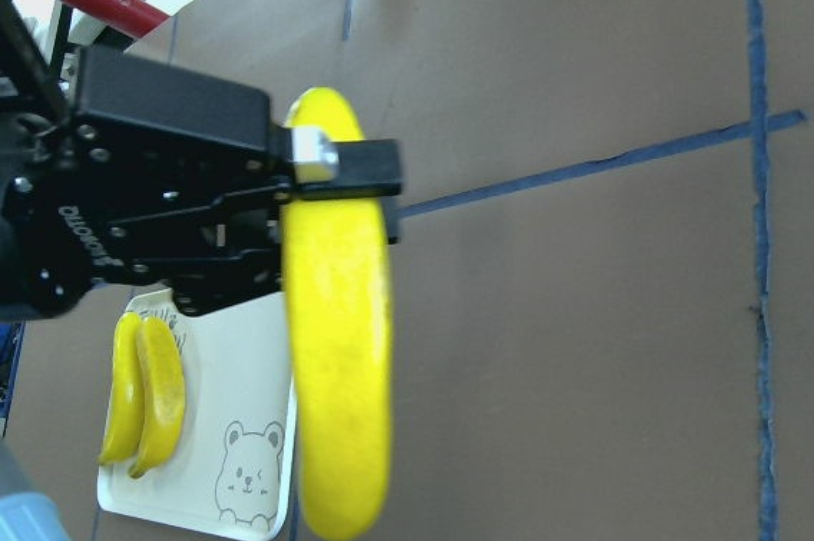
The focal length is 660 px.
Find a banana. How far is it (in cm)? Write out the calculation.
Location: (158, 352)
Edge pixels: (155, 465), (163, 321)
Apparent size = sqrt((163 - 155)^2 + (465 - 321)^2) = 144 px
True size ≈ 16.9 cm
Depth = focal length * true size / apparent size = 660 * 16.9 / 144 = 77.5 cm
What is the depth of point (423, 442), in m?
0.515
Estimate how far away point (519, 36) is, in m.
0.530
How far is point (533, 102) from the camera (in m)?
0.508
